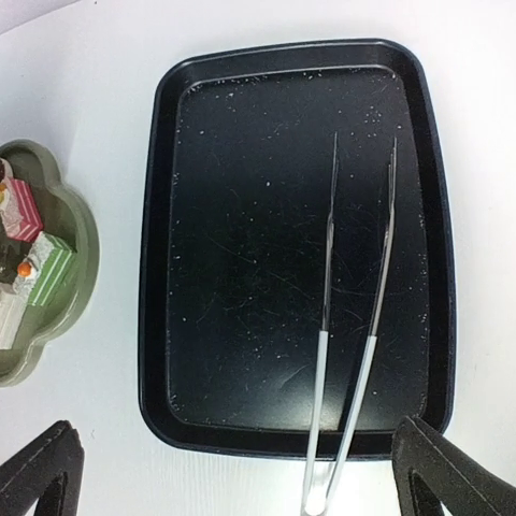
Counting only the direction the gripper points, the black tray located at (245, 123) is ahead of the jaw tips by 28 centimeters.
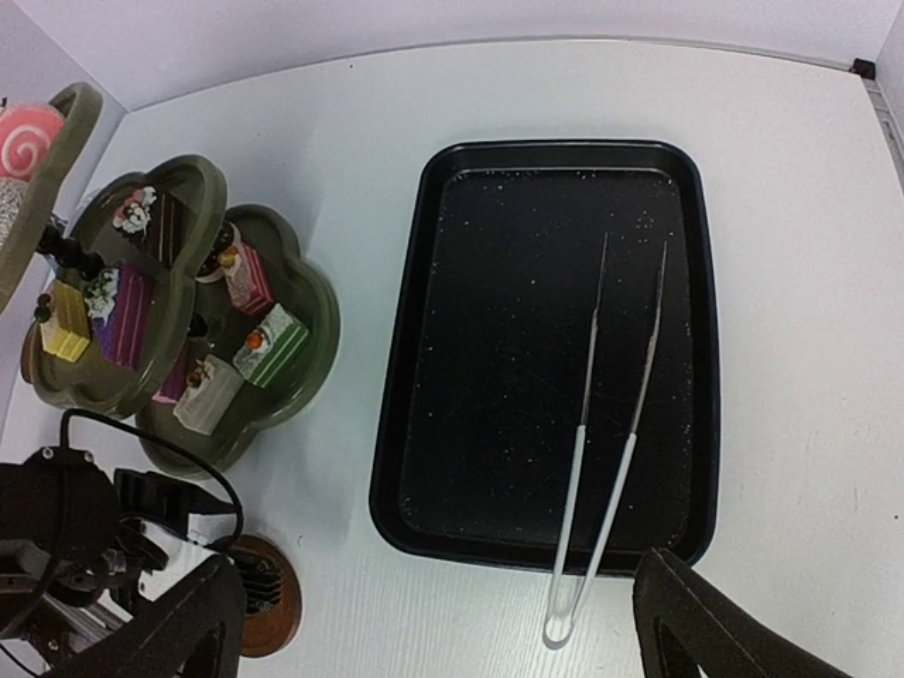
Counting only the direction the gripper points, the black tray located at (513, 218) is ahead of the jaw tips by 35 centimeters.
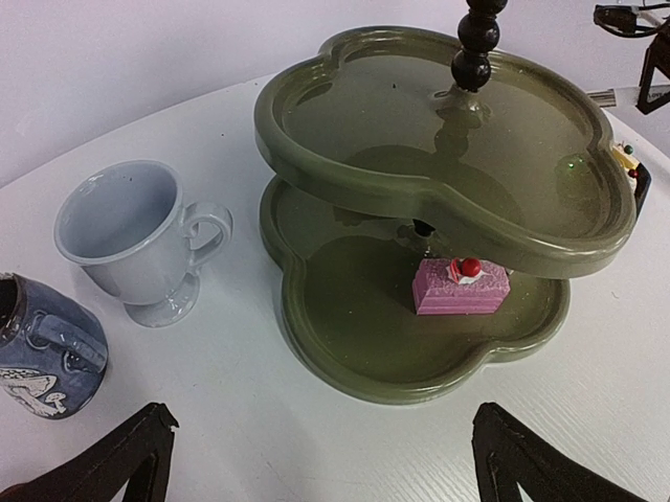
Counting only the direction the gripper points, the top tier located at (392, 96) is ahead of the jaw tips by 17 centimeters.
